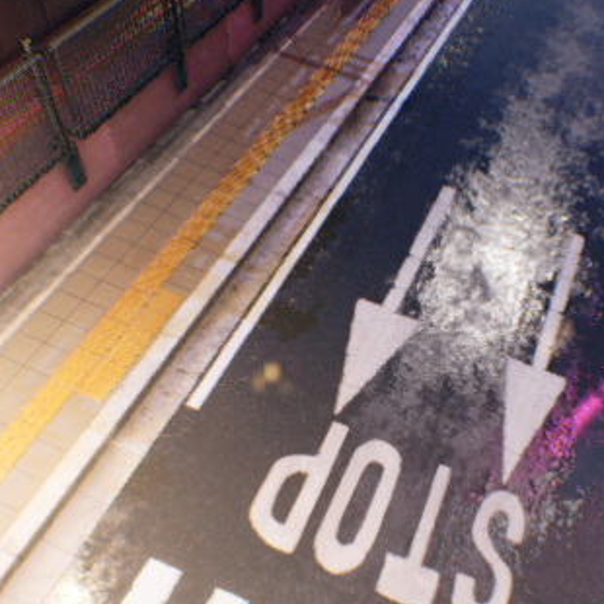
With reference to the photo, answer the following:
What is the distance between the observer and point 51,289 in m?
8.02

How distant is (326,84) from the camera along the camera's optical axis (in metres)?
10.9

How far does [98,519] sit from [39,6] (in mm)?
19565

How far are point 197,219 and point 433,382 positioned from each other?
3.87 meters

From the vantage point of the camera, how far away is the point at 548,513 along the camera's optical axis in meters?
6.44

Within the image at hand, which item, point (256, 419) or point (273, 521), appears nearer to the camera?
point (273, 521)

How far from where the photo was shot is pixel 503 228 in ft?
30.3

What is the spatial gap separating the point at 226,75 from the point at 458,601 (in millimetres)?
8759

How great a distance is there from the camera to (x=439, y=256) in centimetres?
884

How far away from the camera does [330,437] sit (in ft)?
23.1

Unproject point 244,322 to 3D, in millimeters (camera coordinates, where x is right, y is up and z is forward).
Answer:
(-665, -293, 8031)

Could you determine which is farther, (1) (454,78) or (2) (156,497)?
(1) (454,78)

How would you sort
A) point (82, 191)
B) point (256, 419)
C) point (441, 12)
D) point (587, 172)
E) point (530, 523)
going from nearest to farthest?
1. point (530, 523)
2. point (256, 419)
3. point (82, 191)
4. point (587, 172)
5. point (441, 12)

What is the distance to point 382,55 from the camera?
11.6 meters

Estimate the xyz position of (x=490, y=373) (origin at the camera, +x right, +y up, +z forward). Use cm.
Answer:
(241, -91, 760)

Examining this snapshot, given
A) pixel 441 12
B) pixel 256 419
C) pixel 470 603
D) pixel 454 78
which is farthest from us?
pixel 441 12

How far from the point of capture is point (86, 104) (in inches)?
339

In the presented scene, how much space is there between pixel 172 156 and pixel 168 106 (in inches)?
29.3

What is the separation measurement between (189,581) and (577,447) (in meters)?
4.58

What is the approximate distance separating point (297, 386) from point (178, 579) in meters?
2.47

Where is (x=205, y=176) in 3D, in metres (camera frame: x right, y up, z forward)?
(-1.29, 1.74, 9.38)

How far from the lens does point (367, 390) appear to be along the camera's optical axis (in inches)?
292

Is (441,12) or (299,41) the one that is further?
(441,12)
